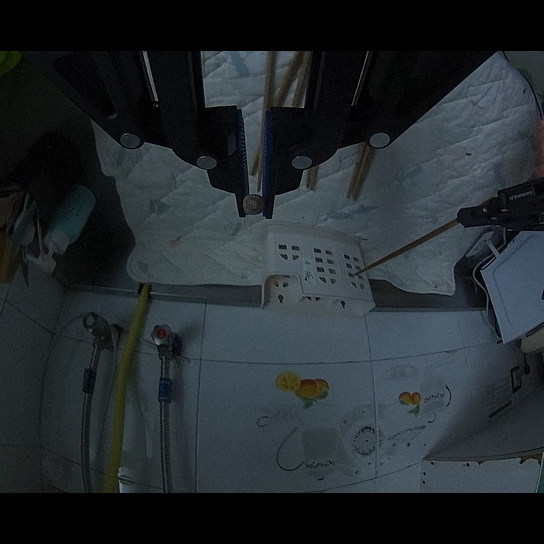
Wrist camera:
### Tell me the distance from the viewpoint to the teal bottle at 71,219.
Approx. 12.0 inches

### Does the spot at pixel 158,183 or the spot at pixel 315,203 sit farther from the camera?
The spot at pixel 315,203

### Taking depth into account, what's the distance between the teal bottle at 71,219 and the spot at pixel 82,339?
Approx. 9.1 inches

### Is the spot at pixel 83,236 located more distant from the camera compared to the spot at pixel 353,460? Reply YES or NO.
YES

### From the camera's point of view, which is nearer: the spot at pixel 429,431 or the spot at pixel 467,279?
The spot at pixel 429,431

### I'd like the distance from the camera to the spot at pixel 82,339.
Approx. 14.6 inches

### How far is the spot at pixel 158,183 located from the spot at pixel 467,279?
Approx. 34.0 inches

